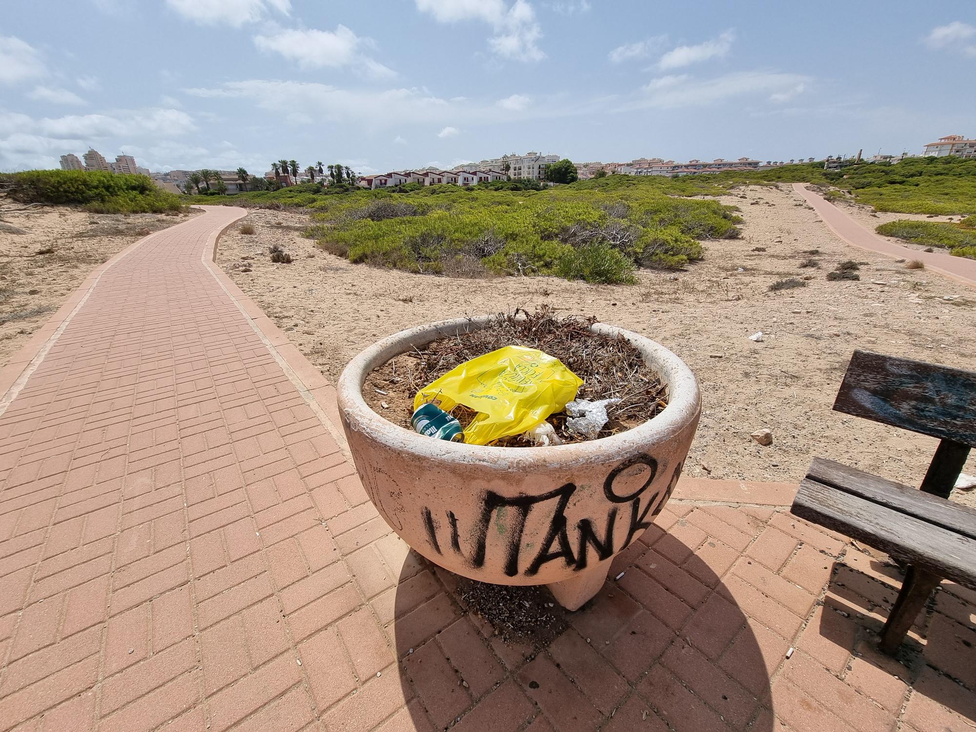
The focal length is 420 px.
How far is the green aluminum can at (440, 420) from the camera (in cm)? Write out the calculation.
Edge pixels: (411, 418), (463, 433)
Physical size ≈ 16.8 cm
Apparent size = sqrt((463 - 411)^2 + (433 - 418)^2) = 54 px
Distance = focal length * physical size / apparent size = 420 * 16.8 / 54 = 130.7 cm
